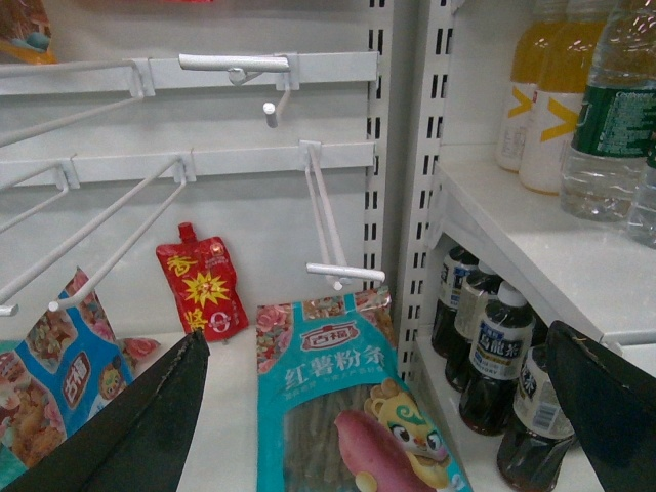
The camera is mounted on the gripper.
<question>To point the jaws dead-on at the teal snack bag located at (x=333, y=411), how much should they move horizontally and vertically in the tool frame?</question>
<answer>13 mm to the left / 295 mm down.</answer>
<question>How far forward must the end effector still travel before its fingertips draw even with the teal snack bag located at (x=333, y=411)?</question>
<answer>220 mm.</answer>
